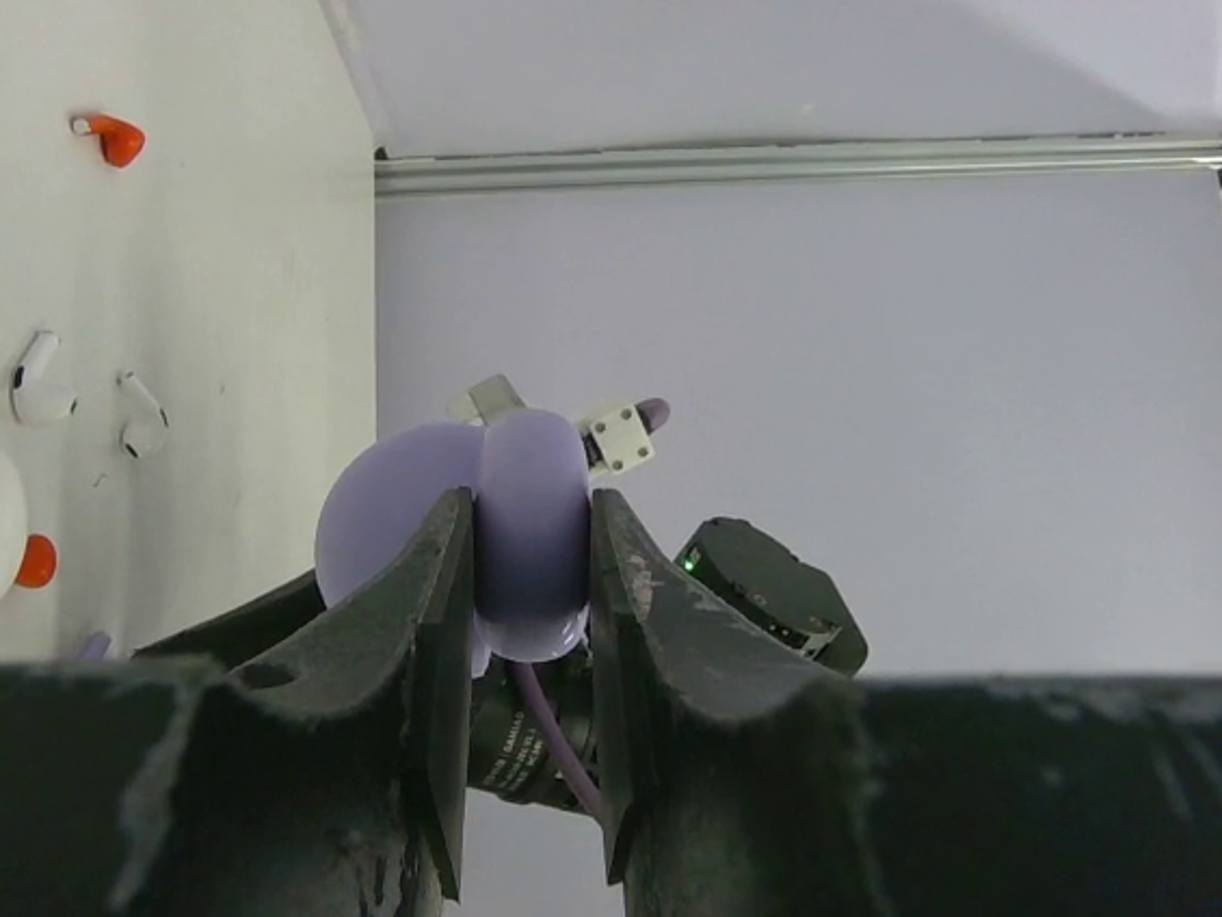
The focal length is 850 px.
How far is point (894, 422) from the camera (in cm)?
87.8
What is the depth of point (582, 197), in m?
0.919
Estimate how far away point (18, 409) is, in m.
0.244
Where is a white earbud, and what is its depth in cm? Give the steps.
Position in the image: (44, 403)
Endpoints: (27, 349), (51, 423)
Apparent size = sqrt((51 - 27)^2 + (423 - 349)^2) = 78 px
Actual size: about 2.4 cm
Depth = focal length * actual size / apparent size = 850 * 2.4 / 78 = 26.2 cm
